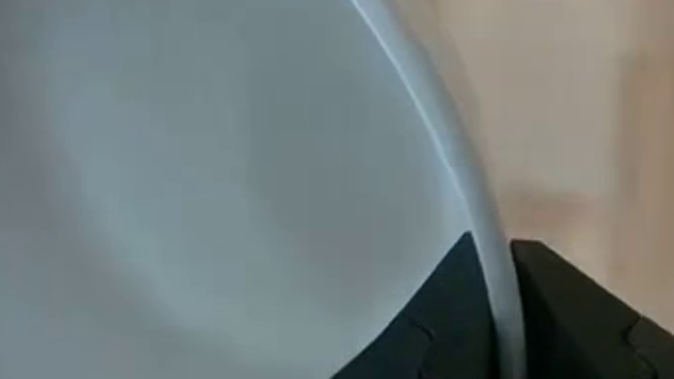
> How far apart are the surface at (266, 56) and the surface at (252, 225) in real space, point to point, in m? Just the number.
0.045
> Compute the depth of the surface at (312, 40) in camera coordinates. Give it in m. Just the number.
0.148
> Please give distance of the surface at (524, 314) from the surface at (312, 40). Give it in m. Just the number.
0.086
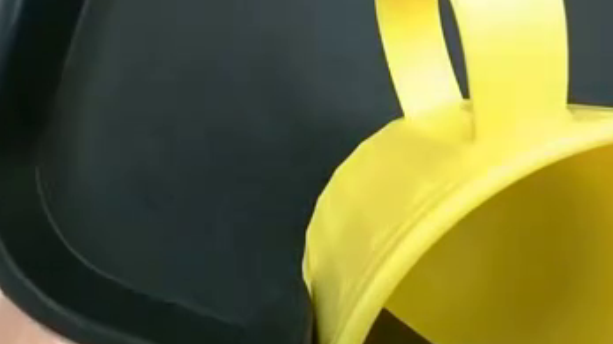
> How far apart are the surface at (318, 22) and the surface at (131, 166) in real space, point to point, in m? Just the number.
0.097
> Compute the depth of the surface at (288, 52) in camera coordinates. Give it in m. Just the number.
0.237
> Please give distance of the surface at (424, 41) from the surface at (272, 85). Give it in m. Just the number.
0.108
